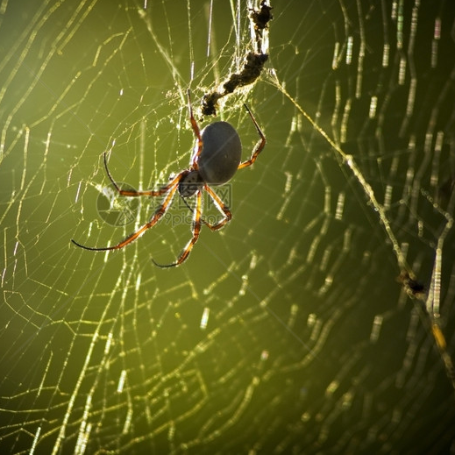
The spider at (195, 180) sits 147 mm from the camera.
